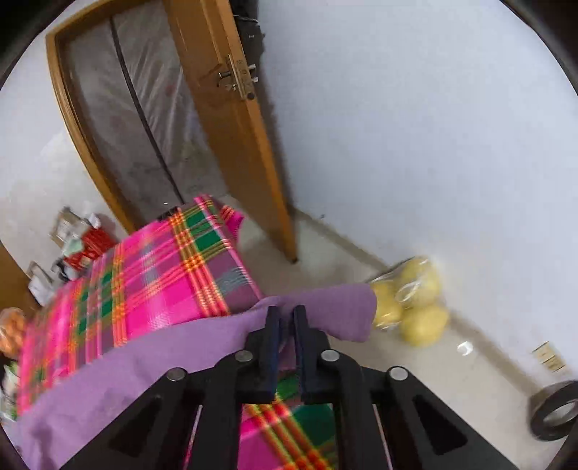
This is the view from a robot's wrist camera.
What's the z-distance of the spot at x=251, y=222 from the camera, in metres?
1.463

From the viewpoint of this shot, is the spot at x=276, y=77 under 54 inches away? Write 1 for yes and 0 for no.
1

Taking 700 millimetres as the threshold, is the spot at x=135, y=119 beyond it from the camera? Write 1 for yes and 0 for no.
1

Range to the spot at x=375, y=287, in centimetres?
74.0

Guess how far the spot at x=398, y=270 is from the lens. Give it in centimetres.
72.2

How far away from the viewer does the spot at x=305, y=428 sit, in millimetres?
125

